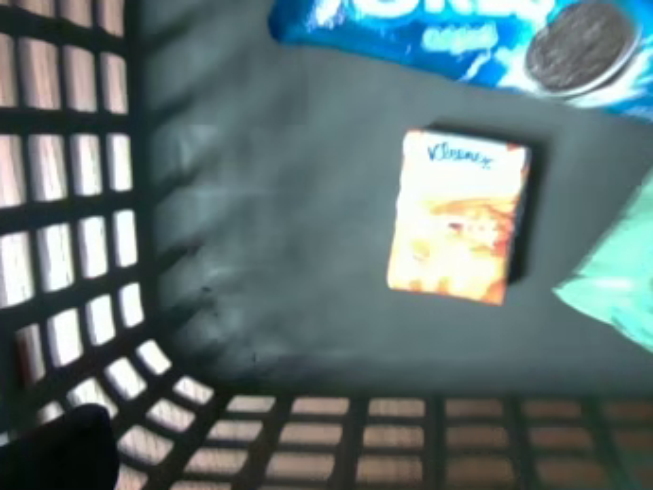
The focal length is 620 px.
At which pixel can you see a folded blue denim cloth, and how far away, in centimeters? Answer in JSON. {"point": null, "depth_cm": null}
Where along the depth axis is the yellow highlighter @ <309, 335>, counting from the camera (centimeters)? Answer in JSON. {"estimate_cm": null}
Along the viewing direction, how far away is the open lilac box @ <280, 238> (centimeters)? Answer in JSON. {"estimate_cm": null}
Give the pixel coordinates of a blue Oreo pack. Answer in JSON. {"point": [494, 23]}
